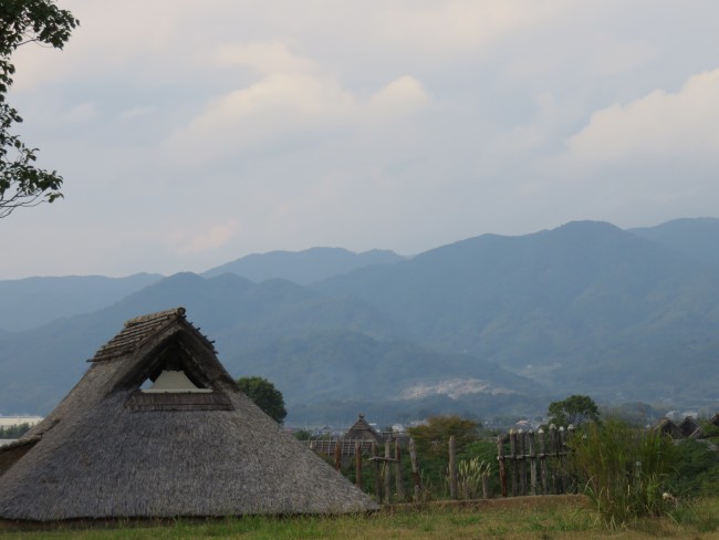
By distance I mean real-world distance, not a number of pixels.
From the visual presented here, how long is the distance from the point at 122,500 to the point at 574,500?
30.6 feet

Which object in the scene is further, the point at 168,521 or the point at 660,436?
the point at 168,521

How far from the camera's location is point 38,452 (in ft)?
77.5

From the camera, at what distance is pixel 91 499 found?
21.5m

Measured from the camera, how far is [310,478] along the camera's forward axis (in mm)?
23141

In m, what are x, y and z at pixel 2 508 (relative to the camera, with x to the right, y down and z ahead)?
(-6.72, 4.49, 21.17)

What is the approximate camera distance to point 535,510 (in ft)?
73.5

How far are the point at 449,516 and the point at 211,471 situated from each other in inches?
191

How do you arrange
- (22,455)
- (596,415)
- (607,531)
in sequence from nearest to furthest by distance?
(607,531)
(22,455)
(596,415)

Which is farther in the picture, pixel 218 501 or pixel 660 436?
pixel 218 501

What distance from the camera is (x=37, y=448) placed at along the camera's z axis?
24125 mm

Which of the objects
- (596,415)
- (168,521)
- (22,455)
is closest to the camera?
(168,521)

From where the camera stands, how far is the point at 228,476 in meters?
22.5

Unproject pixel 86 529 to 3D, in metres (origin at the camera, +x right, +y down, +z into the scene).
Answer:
(-5.10, 4.85, 21.00)

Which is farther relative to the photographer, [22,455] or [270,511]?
[22,455]

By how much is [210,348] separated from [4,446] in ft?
17.9

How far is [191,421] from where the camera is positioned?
78.8ft

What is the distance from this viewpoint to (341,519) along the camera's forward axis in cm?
2114

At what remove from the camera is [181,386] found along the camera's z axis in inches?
999

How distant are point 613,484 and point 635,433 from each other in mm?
898

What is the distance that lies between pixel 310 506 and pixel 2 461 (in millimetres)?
8346

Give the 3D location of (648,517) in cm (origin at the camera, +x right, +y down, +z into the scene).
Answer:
(443, 379, 1720)

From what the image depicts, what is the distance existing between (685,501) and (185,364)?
1140 centimetres
